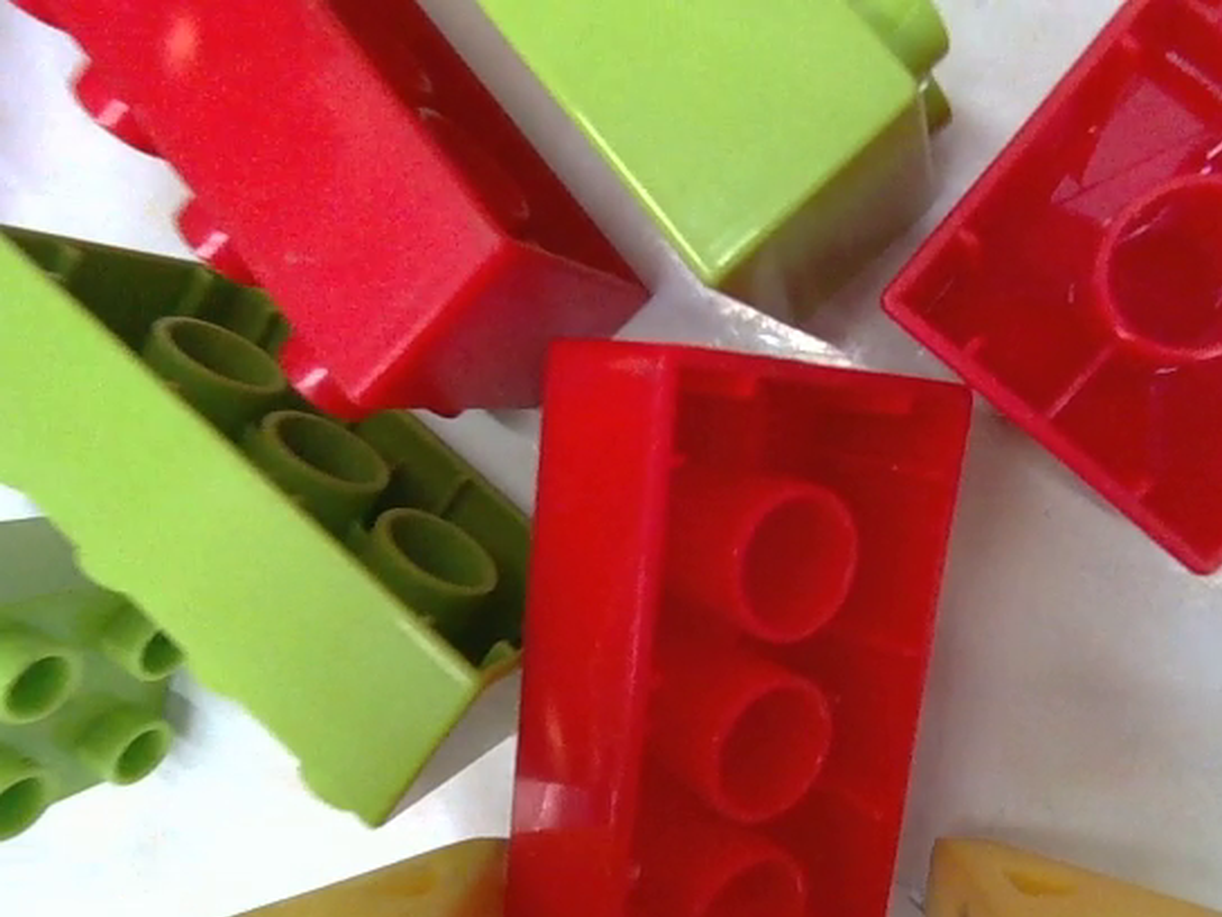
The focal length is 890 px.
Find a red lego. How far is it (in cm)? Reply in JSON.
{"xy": [719, 720], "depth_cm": 6.9}
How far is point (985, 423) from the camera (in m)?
0.088
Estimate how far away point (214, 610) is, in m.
0.079
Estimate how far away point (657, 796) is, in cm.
7.3
